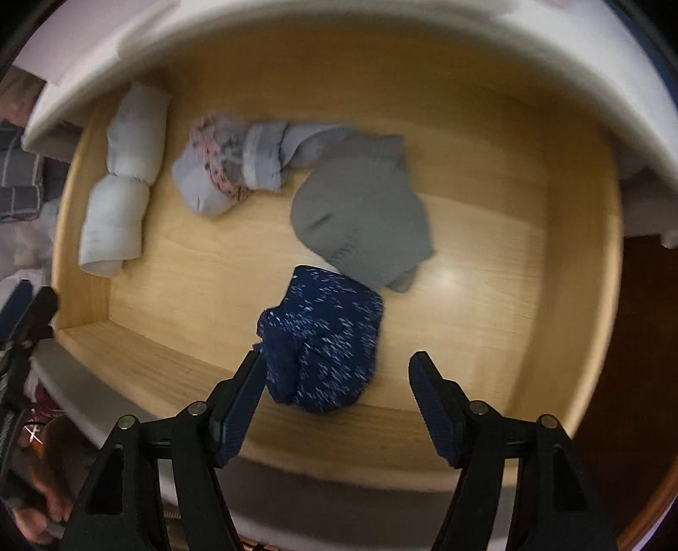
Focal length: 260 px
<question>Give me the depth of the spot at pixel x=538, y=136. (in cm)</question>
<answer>The depth is 17.5 cm.</answer>
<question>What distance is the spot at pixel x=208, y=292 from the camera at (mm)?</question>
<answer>It's roughly 203 mm from the lens.</answer>
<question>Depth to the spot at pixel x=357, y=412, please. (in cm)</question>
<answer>That's 17.8 cm.</answer>
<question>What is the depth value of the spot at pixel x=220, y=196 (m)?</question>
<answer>Roughly 0.171 m from the viewpoint.</answer>
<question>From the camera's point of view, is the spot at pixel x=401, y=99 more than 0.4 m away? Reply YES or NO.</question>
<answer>NO.</answer>
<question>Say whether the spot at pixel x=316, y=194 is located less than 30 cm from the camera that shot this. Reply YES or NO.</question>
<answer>YES.</answer>
